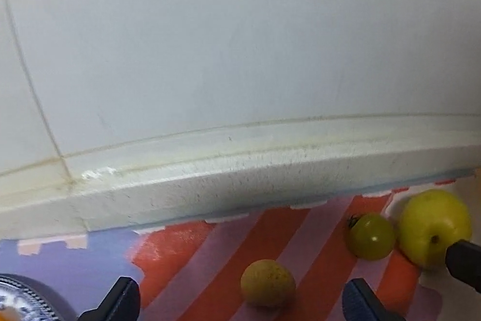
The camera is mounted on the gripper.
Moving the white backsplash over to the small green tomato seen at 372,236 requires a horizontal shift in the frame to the right.
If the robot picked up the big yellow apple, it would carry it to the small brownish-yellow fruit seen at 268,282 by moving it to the left in the frame.
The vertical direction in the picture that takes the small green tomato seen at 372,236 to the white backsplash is up.
